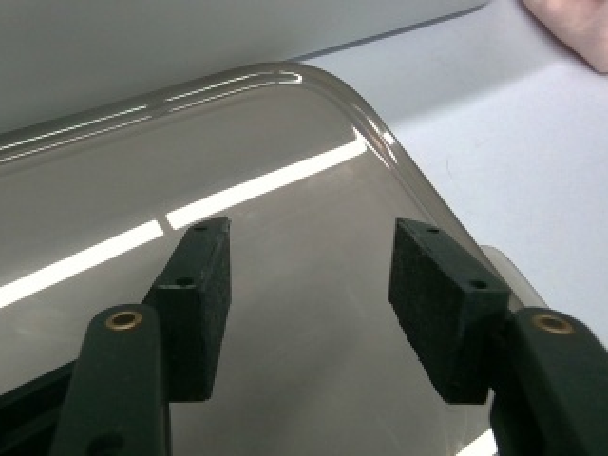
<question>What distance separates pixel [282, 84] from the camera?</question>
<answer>159 mm</answer>
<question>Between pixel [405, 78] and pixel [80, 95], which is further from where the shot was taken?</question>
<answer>pixel [405, 78]</answer>
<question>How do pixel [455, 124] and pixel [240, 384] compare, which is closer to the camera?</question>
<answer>pixel [240, 384]</answer>
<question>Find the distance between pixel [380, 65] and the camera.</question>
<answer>178 mm</answer>
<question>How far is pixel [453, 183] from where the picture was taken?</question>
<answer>155 mm</answer>
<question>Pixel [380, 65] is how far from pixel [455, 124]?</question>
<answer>40 mm</answer>
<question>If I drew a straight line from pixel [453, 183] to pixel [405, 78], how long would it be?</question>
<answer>52 mm</answer>
